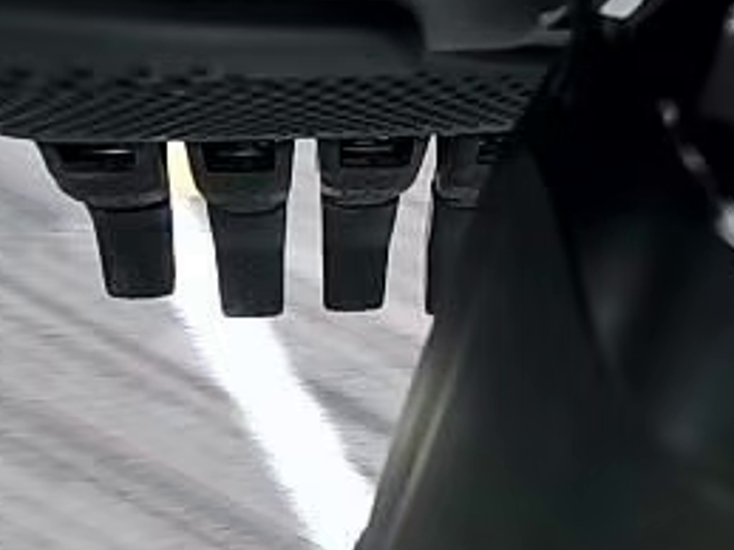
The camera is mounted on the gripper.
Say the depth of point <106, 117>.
9.6 centimetres
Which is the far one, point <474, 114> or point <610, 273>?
point <474, 114>
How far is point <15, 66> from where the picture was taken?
7.3 centimetres
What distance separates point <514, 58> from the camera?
8.1 centimetres
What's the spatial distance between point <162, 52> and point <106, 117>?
3.0 centimetres
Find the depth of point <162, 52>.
7.0 centimetres
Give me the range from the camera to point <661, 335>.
6.5 centimetres
